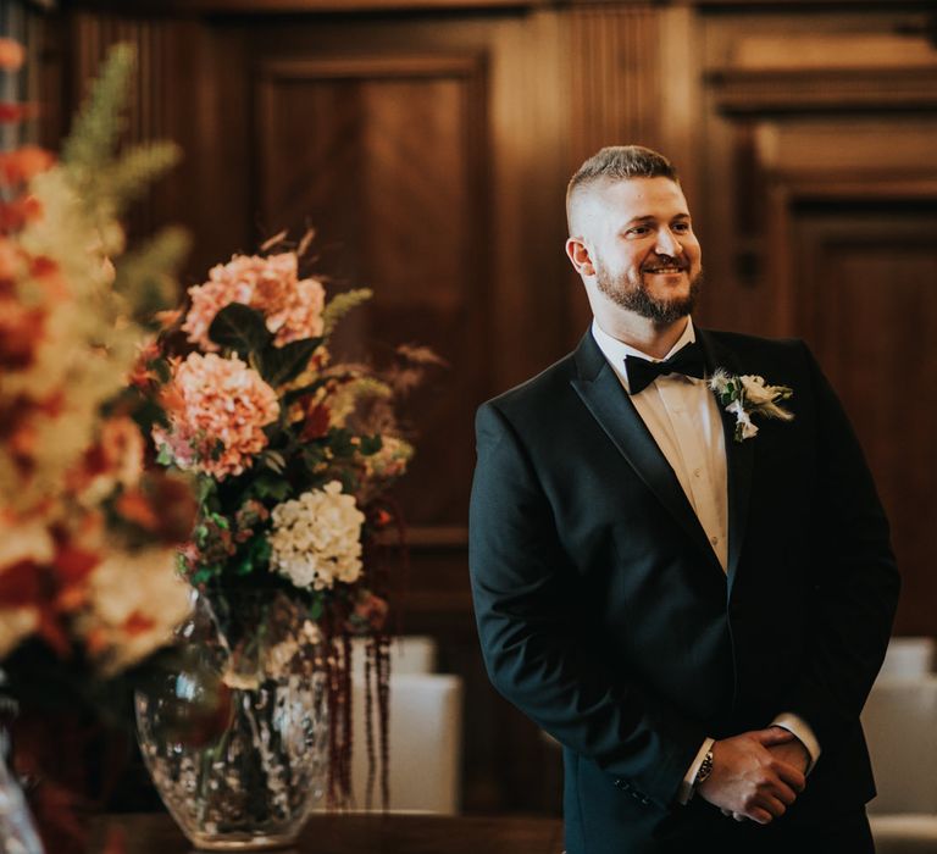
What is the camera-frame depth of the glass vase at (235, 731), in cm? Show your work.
Edge pixels: (201, 599), (201, 851)
Physical span parallel to the image plane ≈ 28.2 cm
Apparent span = 851 - 599 = 252 px
Focal length ≈ 2730 px
Distance from the camera = focal length · physical span / apparent span = 2730 · 28.2 / 252 = 305.5 cm
